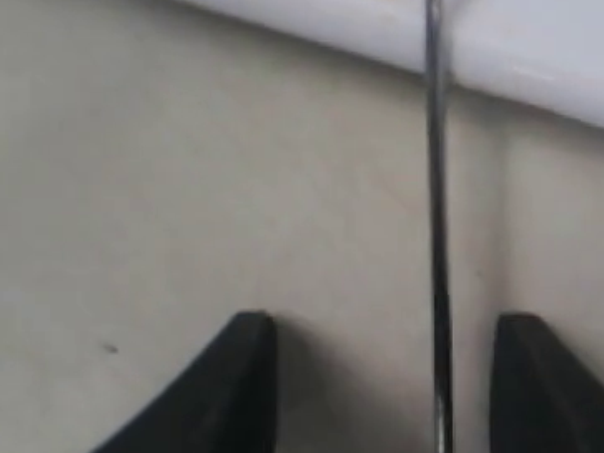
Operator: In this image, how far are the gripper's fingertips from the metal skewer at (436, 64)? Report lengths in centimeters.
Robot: 4.6 cm
